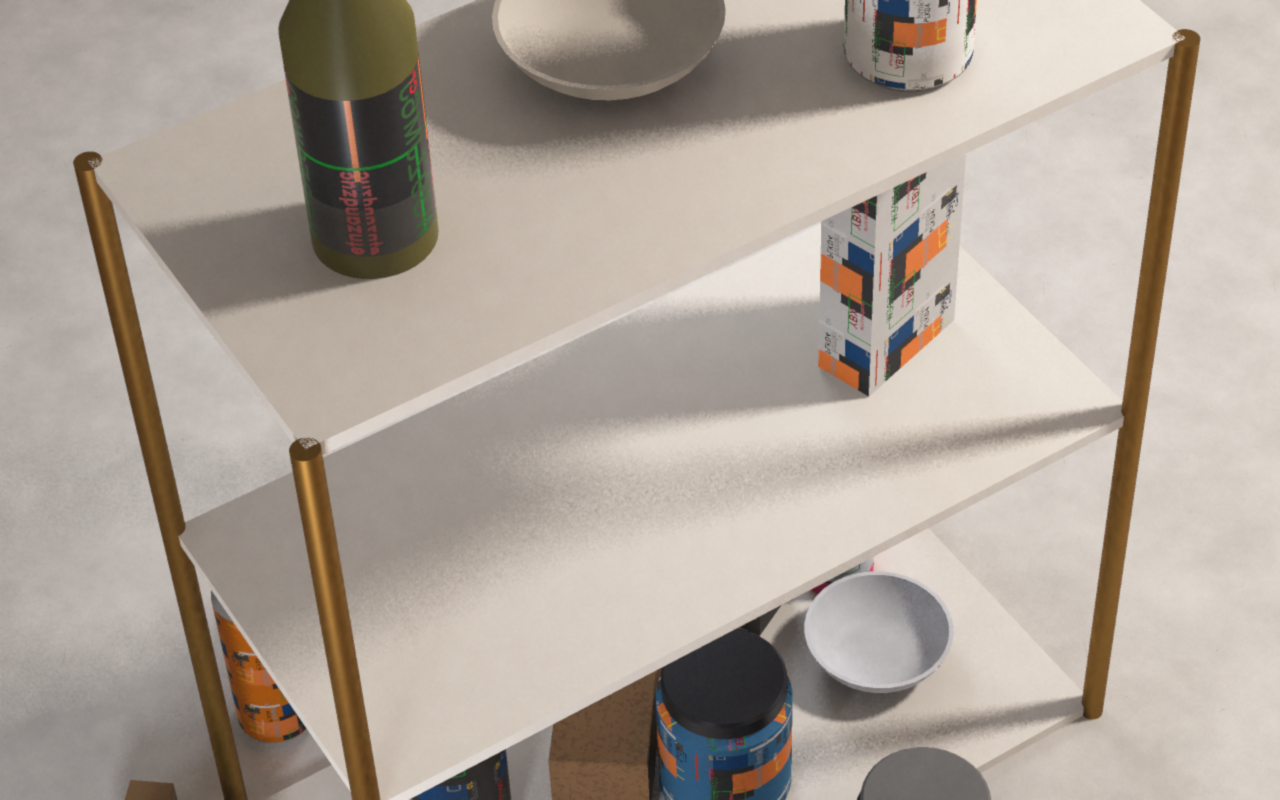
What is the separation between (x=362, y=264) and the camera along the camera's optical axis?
134.3 centimetres

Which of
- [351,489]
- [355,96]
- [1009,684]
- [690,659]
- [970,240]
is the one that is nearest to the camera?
[355,96]

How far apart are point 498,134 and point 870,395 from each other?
353 millimetres

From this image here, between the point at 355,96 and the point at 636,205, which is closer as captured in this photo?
the point at 355,96

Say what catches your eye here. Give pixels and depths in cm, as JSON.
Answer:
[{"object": "bowl", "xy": [879, 631], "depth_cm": 190.3}, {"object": "box", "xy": [889, 276], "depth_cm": 161.4}]

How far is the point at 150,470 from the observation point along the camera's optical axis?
5.162 ft

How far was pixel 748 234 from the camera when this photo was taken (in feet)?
4.47

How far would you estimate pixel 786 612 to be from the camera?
1.92 meters

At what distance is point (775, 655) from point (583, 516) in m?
0.20

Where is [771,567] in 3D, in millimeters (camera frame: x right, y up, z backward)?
(74, -94, -1585)

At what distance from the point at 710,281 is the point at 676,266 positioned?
394 mm

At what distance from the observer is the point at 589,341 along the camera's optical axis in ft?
5.61

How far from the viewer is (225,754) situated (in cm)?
176.6

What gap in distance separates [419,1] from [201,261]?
107.2 centimetres

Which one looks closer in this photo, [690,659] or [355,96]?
[355,96]

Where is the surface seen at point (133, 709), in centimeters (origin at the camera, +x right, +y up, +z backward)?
(-33.9, -20.7, -189.4)

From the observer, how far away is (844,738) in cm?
184.9

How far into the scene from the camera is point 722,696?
5.696 ft
